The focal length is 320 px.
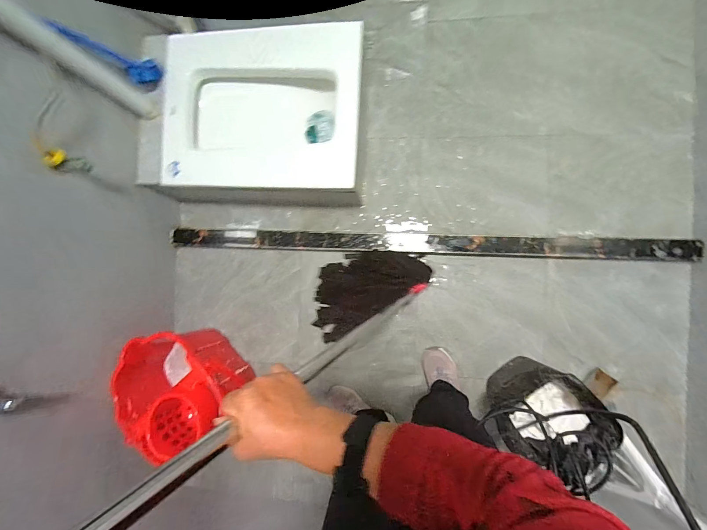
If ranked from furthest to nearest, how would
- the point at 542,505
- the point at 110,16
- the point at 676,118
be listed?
the point at 676,118
the point at 110,16
the point at 542,505

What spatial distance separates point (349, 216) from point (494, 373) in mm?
701

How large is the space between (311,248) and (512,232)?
65.8 centimetres

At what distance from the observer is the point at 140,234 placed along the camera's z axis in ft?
3.38

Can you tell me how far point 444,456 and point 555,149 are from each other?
1092 millimetres

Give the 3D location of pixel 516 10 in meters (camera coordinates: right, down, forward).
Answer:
(0.586, -0.912, 1.150)

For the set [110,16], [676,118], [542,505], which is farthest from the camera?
[676,118]

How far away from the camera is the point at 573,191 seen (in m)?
1.01

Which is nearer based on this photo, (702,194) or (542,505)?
(542,505)

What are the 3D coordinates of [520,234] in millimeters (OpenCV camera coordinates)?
(530, -97, 1020)

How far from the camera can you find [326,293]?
3.659ft

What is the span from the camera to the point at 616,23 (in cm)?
105.2

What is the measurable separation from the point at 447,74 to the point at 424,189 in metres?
0.40

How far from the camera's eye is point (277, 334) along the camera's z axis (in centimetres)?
114.3

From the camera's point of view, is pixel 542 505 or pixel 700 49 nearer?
pixel 542 505

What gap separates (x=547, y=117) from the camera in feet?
3.44

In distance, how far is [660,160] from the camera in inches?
39.47

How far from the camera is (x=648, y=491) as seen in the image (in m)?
0.80

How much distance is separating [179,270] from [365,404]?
813 millimetres

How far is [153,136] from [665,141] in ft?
5.31

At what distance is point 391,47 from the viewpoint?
112.9 cm

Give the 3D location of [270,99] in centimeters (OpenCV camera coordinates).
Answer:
(-28.6, -57.2, 110.6)
